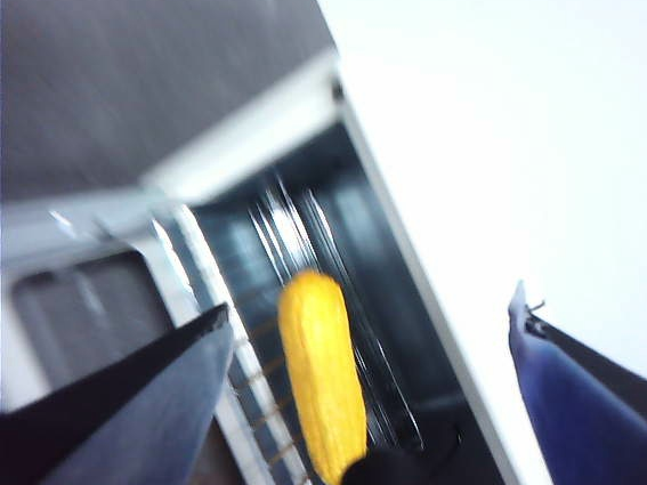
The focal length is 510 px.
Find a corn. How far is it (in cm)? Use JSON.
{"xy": [321, 369], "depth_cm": 31.3}
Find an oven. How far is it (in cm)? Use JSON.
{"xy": [251, 129], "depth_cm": 31.6}
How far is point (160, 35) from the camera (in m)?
0.478
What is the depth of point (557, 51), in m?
0.695
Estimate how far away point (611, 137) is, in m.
0.682
